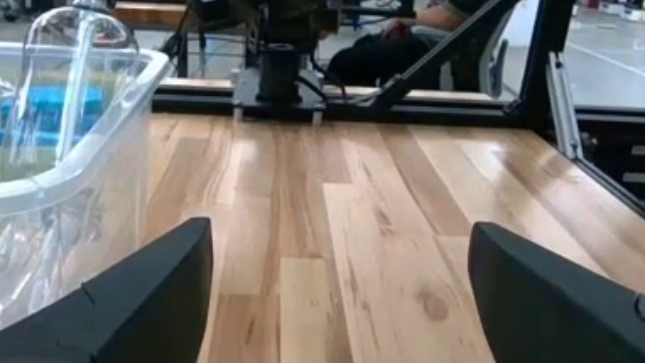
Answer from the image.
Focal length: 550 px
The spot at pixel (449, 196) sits 0.606 metres from the camera.
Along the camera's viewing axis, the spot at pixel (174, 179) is 0.580 metres out.
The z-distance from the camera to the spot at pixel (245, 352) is 0.351 metres.
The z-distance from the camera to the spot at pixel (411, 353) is 0.362 metres.
